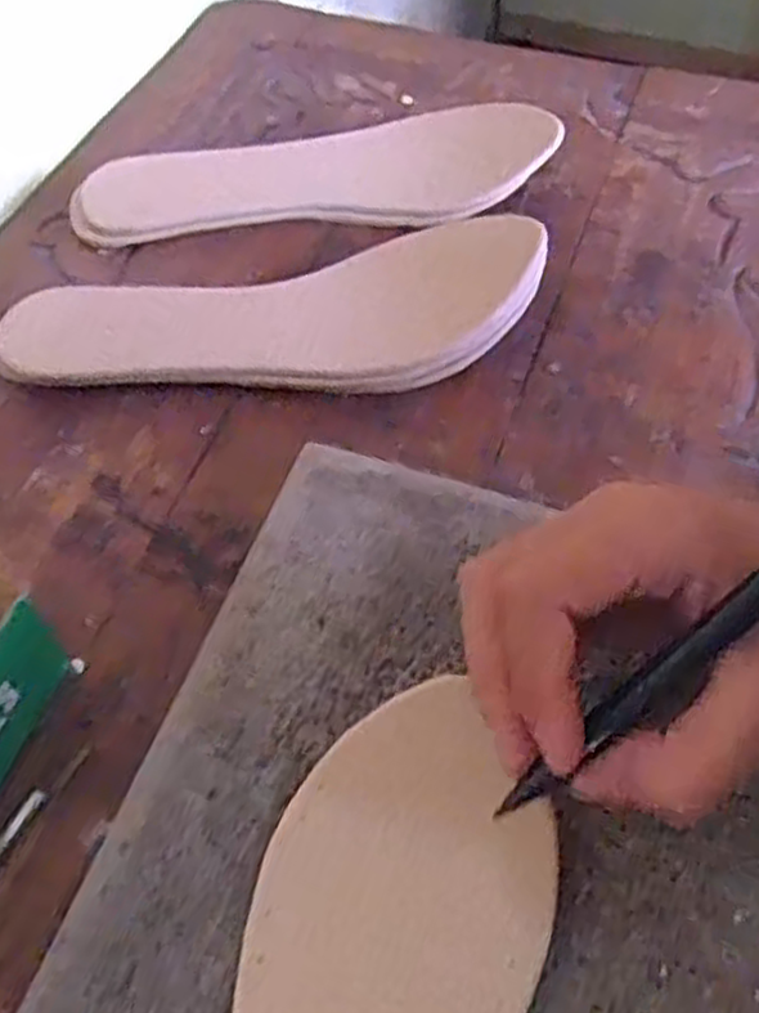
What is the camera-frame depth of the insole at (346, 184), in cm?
45.3
